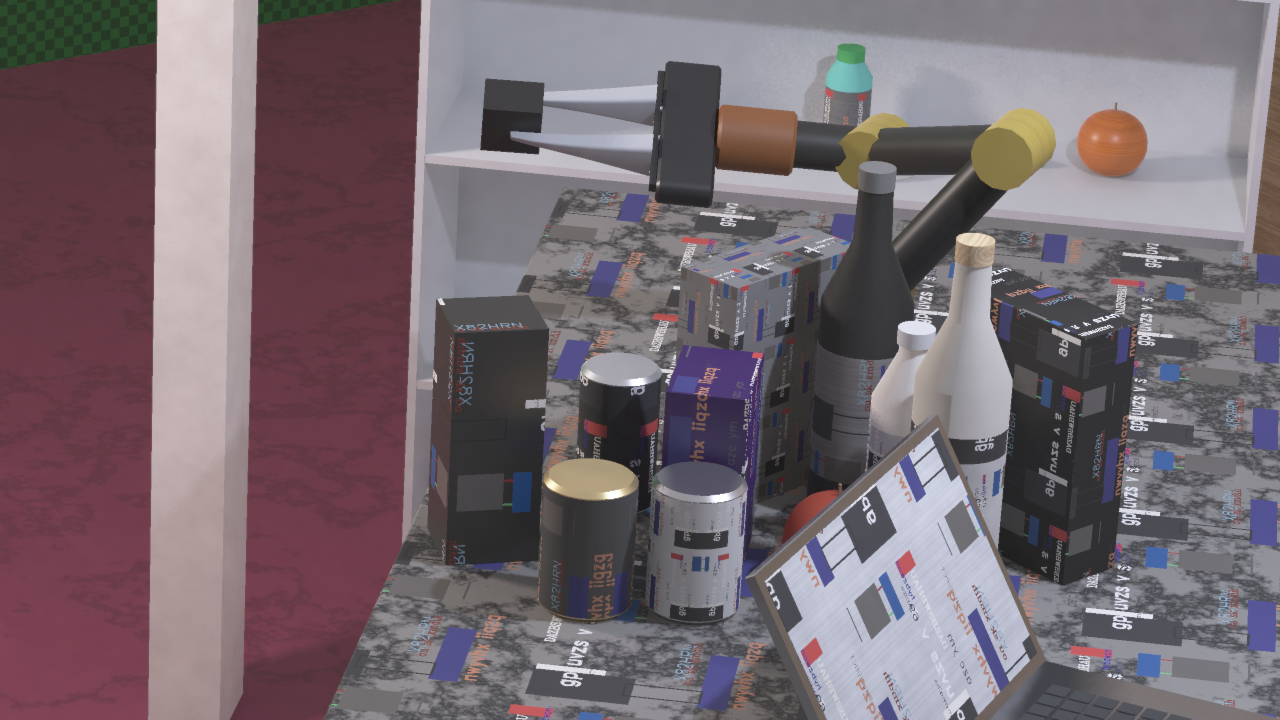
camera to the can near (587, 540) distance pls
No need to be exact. 11 feet
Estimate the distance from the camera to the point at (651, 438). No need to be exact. 12 feet
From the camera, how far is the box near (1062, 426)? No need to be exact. 12 feet
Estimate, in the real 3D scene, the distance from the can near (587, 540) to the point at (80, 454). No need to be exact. 8 feet
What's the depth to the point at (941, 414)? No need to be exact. 11 feet
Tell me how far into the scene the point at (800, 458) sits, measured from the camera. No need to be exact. 12 feet
